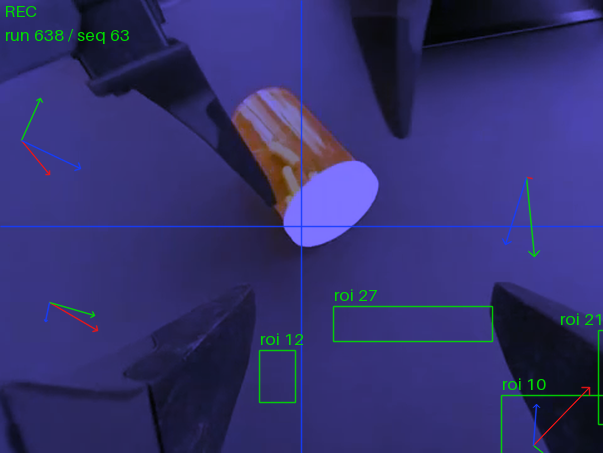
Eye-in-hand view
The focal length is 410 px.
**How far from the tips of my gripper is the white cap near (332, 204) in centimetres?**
8.0

